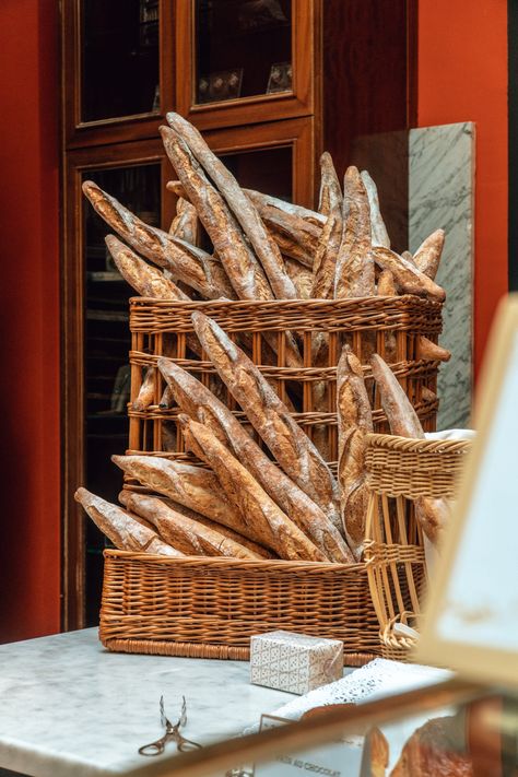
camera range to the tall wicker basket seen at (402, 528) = 289 centimeters
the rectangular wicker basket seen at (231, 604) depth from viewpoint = 314 centimeters
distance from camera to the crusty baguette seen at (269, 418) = 323 centimeters
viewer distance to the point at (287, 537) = 312 centimeters
